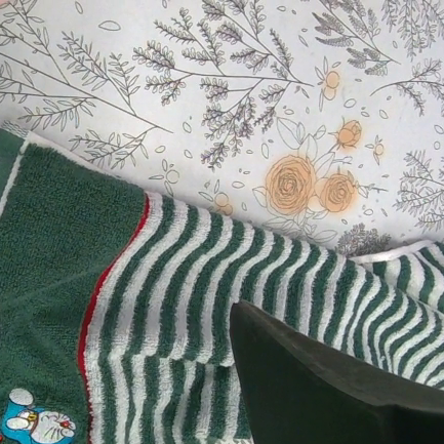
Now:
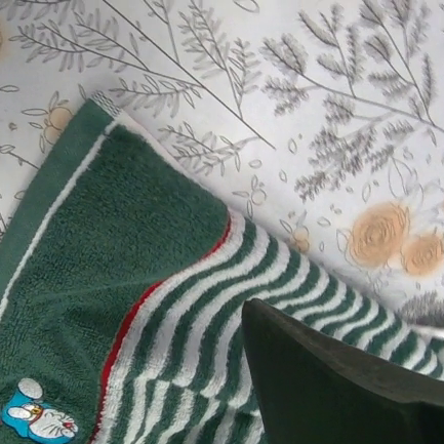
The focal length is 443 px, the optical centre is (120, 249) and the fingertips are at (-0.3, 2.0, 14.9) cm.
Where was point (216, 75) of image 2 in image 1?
[103, 85]
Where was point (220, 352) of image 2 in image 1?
[180, 318]
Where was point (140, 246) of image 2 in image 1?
[76, 237]
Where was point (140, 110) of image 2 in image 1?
[48, 128]
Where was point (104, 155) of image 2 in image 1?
[24, 170]
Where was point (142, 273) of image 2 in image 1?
[85, 261]
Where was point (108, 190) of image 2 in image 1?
[34, 197]
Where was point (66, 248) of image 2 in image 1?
[13, 256]
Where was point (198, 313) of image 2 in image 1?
[151, 290]
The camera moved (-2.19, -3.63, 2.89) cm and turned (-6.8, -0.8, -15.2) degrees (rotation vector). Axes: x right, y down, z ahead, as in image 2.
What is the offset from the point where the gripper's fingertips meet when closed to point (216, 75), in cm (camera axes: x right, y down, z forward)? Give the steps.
Match in image 1: (103, 85)
Lens distortion: small
With the camera's turn undone = (103, 85) rotated by (6.8, 0.8, 15.2) degrees = (162, 25)
Shift in x = 162 - 216 = -54 px
Pixels from centre = 162 - 120 = 42 px
Depth = (focal length · move right - pixels from centre · move ahead) / shift = (443 · (-2.19) - 42 · 2.89) / (-54) = (-970.17 - 121.38) / (-54) = -1091.55 / (-54) = 20.2 cm
Right of the camera = (x - centre x) · depth / focal length = (216 - 120) · 20.2 / 443 = 4.4 cm
Down from the camera = (y - centre y) · depth / focal length = (75 - 249) · 20.2 / 443 = -7.9 cm
Offset = (right, down, depth) - fingertips = (4.4, -7.9, 20.2) - (-0.3, 2.0, 14.9) = (4.7, -9.9, 5.3) cm
Would closing now pinch that exact spot? no
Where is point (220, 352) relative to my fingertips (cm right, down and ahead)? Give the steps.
Match in image 1: (180, 318)
Lens distortion: small
With the camera's turn undone = (180, 318) rotated by (6.8, 0.8, 15.2) degrees = (172, 279)
Shift in y = 279 - 352 = -73 px
Pixels from centre = 279 - 249 = 30 px
Depth = (focal length · move down - pixels from centre · move ahead) / shift = (443 · (-3.63) - 30 · 2.89) / (-73) = (-1608.09 - 86.7) / (-73) = -1694.79 / (-73) = 23.2 cm
Right of the camera = (x - centre x) · depth / focal length = (220 - 120) · 23.2 / 443 = 5.2 cm
Down from the camera = (y - centre y) · depth / focal length = (352 - 249) · 23.2 / 443 = 5.4 cm
Offset = (right, down, depth) - fingertips = (5.2, 5.4, 23.2) - (-0.3, 2.0, 14.9) = (5.5, 3.4, 8.3) cm
Would closing now pinch that exact spot? no
